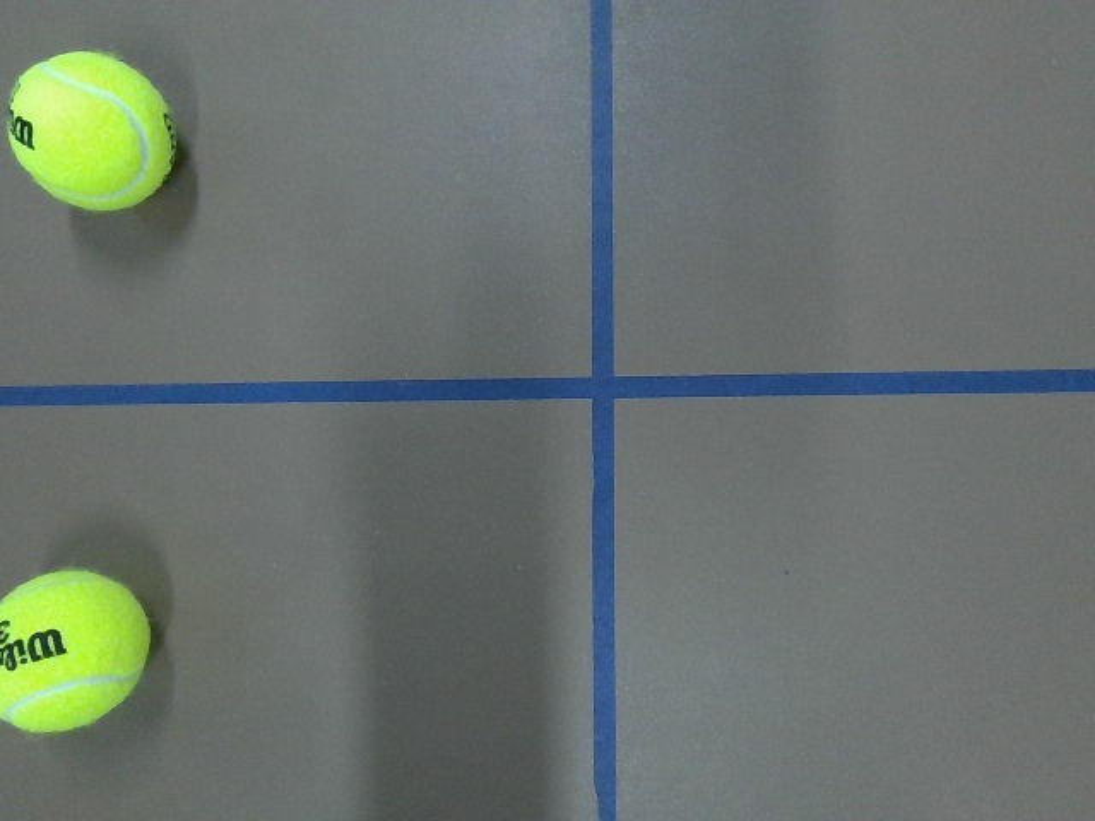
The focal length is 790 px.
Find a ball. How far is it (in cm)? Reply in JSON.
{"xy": [74, 628], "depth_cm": 33.0}
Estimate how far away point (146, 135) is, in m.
0.350
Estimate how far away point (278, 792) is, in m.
0.374
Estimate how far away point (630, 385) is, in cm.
36.8
